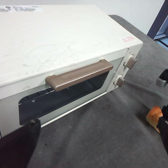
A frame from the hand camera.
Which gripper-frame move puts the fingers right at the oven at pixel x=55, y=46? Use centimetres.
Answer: 8.0 cm left, 3.5 cm up and 18.7 cm forward to get there.
